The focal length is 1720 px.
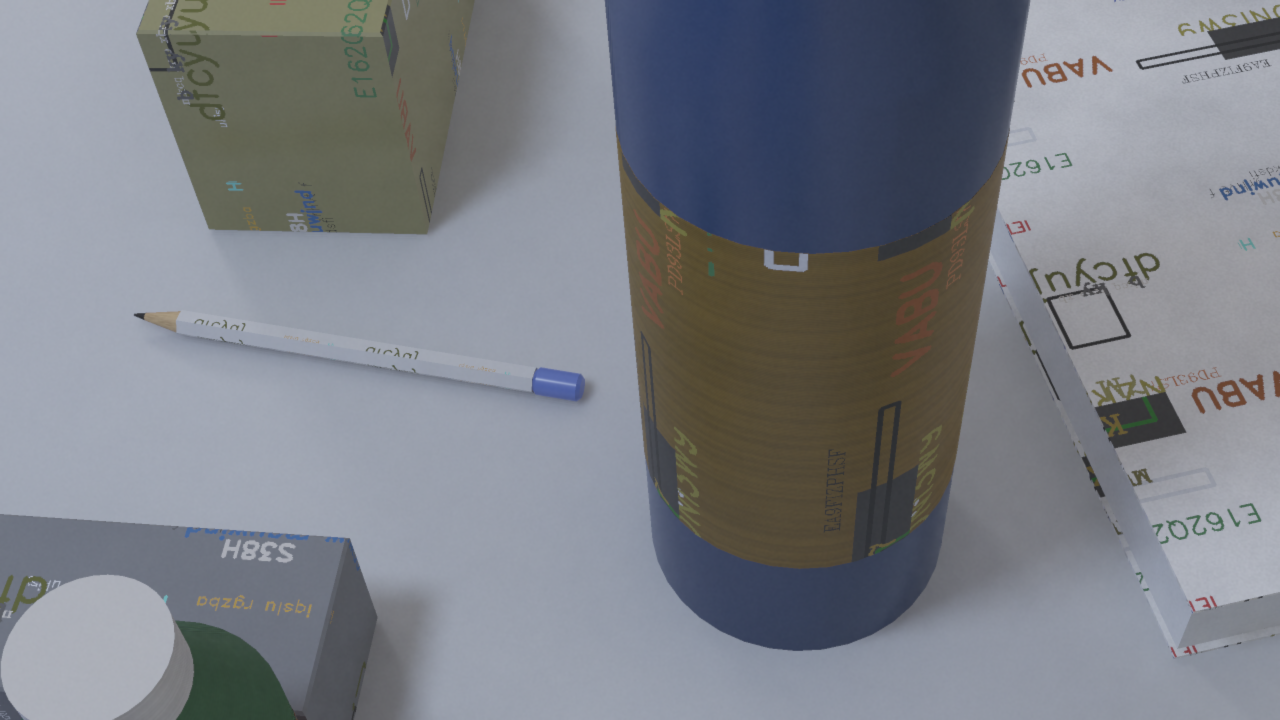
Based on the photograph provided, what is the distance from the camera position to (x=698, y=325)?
13.32 inches

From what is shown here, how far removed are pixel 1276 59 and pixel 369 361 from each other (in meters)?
0.283

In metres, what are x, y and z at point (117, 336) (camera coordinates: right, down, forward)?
(-0.153, -0.007, 0.502)

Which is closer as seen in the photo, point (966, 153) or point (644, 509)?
point (966, 153)

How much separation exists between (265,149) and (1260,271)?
0.280m

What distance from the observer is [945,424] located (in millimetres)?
376

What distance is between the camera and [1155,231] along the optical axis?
0.475 meters

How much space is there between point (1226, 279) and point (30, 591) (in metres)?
0.316

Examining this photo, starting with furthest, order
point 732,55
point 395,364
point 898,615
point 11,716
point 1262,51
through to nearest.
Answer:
point 1262,51 > point 395,364 > point 898,615 > point 11,716 > point 732,55

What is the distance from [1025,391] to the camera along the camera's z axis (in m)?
0.473

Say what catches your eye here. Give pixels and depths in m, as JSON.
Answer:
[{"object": "pencil", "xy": [373, 353], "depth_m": 0.484}]

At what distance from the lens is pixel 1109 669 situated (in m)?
0.421

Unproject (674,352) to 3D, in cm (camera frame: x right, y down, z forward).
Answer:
(0.7, -0.2, 35.3)

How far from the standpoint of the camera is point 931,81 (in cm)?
28.2

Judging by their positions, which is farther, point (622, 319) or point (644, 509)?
point (622, 319)

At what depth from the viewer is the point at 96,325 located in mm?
505

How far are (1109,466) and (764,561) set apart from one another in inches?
4.12

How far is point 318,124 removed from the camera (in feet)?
1.592
